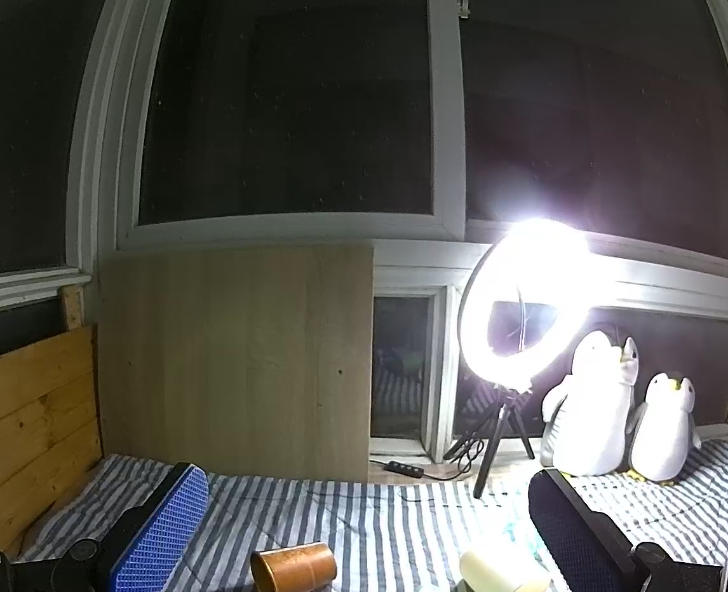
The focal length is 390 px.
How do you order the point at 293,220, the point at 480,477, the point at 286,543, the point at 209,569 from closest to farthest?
the point at 209,569
the point at 286,543
the point at 480,477
the point at 293,220

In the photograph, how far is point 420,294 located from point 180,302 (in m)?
0.48

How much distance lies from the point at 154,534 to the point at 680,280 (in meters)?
1.01

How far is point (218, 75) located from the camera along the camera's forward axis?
74.2 cm

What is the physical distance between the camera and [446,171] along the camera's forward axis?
722 millimetres

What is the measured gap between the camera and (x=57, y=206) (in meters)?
0.67

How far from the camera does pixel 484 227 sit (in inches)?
29.27

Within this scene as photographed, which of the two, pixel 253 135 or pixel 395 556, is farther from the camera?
pixel 253 135

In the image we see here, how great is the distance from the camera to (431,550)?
1.562ft

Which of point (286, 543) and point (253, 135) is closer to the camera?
point (286, 543)

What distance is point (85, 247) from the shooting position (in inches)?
28.32

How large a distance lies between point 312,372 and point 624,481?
67.7 centimetres

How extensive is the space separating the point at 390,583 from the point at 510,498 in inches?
11.99

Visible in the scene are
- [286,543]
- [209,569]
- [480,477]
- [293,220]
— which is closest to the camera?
[209,569]

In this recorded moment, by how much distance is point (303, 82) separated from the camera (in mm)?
733

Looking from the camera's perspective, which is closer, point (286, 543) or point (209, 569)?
point (209, 569)

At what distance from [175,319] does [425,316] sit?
20.20 inches

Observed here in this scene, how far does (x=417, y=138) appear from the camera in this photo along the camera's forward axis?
28.86 inches

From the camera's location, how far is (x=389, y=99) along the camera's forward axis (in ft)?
2.39

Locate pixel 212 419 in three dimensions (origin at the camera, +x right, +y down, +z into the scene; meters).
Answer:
(-0.297, 0.234, 0.690)

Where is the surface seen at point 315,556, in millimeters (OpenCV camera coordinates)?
(-60, 311, 391)

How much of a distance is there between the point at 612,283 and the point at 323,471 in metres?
0.71

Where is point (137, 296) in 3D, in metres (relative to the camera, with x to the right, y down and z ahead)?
(-0.471, -0.014, 0.716)
